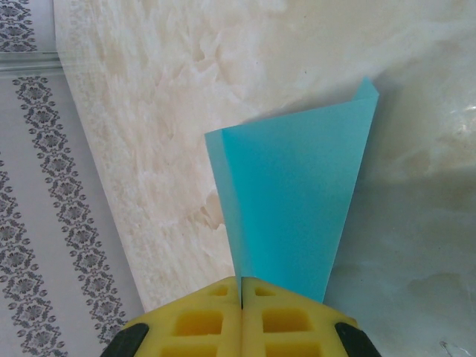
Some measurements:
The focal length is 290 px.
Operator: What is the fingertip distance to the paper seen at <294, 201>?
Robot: 5.5cm.
